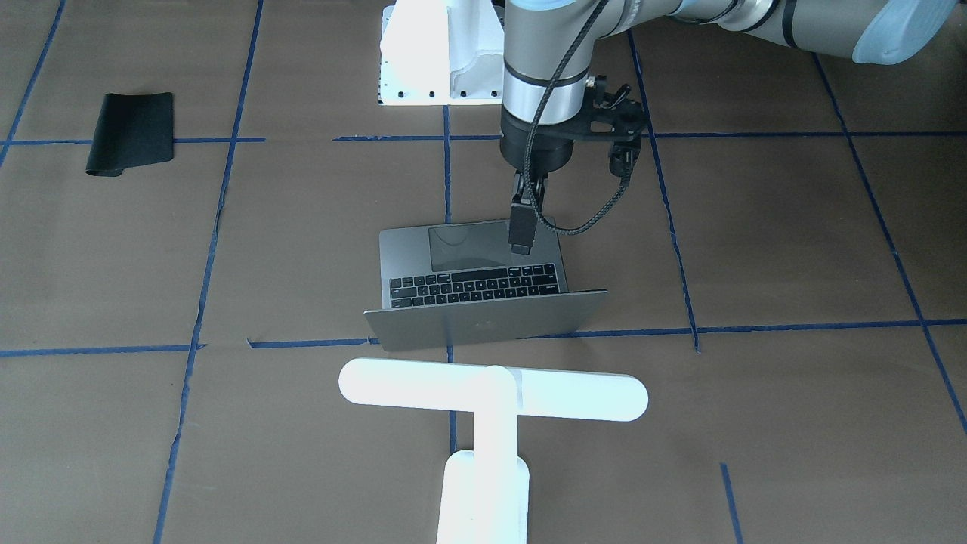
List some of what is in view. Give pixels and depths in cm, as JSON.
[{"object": "black mouse pad", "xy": [132, 130], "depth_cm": 97.0}, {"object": "white desk lamp", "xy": [484, 496], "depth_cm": 42.2}]
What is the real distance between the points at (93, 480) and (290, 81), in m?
0.754
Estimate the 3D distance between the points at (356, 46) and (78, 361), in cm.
75.8
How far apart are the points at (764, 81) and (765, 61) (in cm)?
6.8
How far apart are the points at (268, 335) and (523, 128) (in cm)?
55.7
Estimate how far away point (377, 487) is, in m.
0.744
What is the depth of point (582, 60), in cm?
42.3
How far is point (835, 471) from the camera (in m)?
0.779
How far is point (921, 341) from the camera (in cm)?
87.6
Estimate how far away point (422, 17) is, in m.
0.938
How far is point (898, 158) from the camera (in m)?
1.027
